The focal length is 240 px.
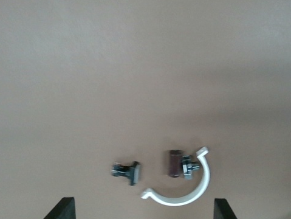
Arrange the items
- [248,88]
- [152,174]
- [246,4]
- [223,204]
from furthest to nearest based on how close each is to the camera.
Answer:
[152,174]
[248,88]
[246,4]
[223,204]

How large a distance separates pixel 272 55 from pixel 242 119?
0.501 feet

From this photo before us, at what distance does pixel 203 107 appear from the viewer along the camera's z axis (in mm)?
536

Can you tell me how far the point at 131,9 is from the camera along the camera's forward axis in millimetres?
497

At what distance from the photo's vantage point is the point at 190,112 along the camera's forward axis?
0.54 meters

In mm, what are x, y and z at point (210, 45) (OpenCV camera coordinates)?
(141, -136, 506)

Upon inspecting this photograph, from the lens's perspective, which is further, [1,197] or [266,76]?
[1,197]

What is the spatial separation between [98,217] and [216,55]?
499 mm

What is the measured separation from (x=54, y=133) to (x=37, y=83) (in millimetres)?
120

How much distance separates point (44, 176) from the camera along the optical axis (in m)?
0.59

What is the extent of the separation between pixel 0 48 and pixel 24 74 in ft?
0.23

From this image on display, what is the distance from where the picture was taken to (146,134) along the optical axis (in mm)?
556

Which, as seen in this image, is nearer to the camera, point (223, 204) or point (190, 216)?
point (223, 204)

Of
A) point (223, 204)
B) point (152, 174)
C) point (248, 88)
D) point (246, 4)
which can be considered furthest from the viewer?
point (152, 174)

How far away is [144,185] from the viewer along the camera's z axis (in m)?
0.59

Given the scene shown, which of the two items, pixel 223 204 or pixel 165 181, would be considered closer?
pixel 223 204

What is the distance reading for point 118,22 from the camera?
50.3 cm

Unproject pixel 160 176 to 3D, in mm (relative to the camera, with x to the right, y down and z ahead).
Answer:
(38, 168, 579)

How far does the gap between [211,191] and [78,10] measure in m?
0.52

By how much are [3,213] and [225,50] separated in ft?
2.25

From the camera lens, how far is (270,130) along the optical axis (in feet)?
1.78

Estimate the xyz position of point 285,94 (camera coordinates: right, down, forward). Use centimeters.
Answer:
(32.1, -3.4, 52.2)

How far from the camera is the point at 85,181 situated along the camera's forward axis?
0.59 metres
